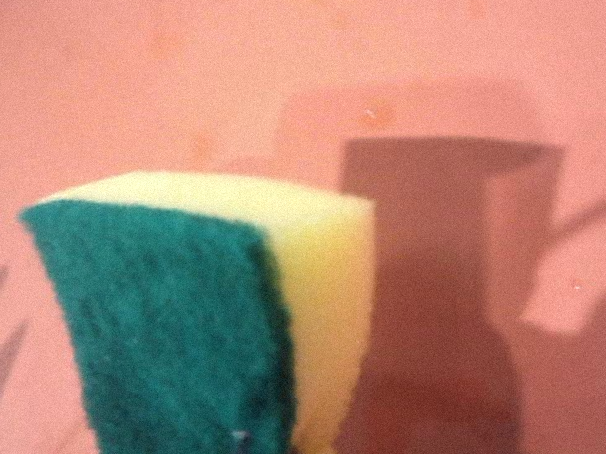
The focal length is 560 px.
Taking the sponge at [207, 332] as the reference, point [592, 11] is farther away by 3.8 cm.
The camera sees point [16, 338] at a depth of 33.0 cm.
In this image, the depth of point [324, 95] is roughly 20.1 cm.
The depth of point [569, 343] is 13.3 cm.
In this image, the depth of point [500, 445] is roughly 14.0 cm.
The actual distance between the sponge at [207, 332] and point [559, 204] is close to 9.3 cm.
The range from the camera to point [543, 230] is 14.2 cm.
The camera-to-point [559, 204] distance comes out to 14.1 cm.
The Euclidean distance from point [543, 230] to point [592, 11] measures 5.8 cm.
